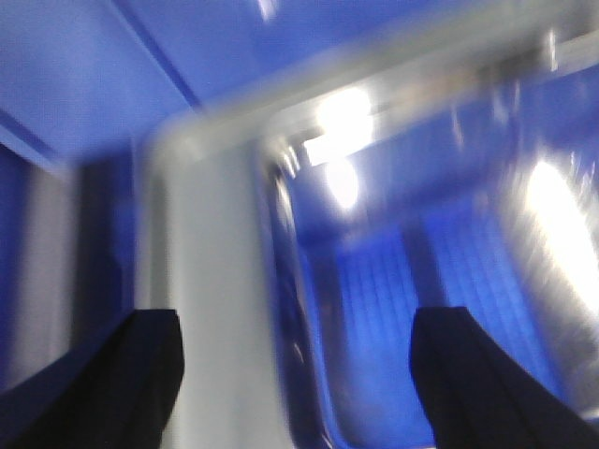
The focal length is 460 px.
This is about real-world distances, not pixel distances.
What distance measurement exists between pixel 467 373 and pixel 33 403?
2.91 inches

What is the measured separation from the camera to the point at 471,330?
98 mm

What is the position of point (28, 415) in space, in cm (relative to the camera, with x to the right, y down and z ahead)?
(-3.9, 3.1, 6.9)

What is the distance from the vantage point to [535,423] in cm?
7.1

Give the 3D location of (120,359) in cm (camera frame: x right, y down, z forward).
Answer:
(-3.4, 3.2, 9.6)

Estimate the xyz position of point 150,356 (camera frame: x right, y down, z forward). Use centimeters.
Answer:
(-2.9, 3.2, 9.7)

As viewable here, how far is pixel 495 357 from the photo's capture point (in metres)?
0.09

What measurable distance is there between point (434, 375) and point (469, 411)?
17 millimetres

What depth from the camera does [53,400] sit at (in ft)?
0.24

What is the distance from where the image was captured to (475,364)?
0.289 ft

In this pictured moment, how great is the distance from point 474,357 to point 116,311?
233 millimetres

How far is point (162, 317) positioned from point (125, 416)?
0.090 feet

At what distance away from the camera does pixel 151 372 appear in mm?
94

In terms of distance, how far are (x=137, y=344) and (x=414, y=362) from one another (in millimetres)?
64

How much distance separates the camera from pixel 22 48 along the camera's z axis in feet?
0.80

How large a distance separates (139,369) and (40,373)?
1.8cm

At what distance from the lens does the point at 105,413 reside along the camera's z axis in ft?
0.27

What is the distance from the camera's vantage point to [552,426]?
70 mm
